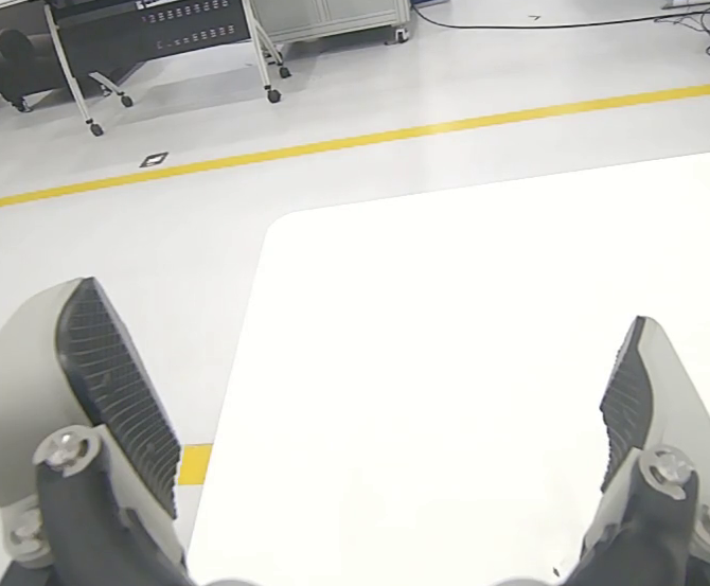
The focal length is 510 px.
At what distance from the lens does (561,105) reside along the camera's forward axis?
211.4 cm

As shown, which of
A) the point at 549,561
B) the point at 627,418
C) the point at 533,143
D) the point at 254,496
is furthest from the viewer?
the point at 533,143

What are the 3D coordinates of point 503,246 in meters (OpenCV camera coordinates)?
(0.128, -0.040, 0.427)

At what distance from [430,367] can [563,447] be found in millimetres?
103

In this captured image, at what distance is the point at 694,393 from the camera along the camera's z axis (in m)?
0.097

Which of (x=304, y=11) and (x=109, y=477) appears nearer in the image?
(x=109, y=477)

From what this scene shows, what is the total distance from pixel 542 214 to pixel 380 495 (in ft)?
0.931

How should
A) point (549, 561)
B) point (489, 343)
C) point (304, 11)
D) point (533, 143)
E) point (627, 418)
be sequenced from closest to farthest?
point (627, 418)
point (549, 561)
point (489, 343)
point (533, 143)
point (304, 11)

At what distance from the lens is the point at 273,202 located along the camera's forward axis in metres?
2.008

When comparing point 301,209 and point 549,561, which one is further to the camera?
point 301,209

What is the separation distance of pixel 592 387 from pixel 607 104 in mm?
2108

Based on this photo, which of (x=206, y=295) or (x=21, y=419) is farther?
(x=206, y=295)

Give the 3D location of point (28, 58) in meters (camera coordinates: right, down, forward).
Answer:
(-1.969, -1.408, 3.091)

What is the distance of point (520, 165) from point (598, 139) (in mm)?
330

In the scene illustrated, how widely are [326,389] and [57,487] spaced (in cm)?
29.1

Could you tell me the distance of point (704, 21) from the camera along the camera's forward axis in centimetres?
241.8

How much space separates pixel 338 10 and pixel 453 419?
3.250 meters

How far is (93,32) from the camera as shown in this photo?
9.064 ft

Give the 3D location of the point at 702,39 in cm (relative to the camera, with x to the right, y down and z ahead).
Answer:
(167.0, -122.5, 227.9)

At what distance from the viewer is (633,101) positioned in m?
1.999

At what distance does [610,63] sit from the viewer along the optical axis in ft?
7.506

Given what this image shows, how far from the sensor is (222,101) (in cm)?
293.0

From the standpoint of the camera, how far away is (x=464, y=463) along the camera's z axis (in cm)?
30.1
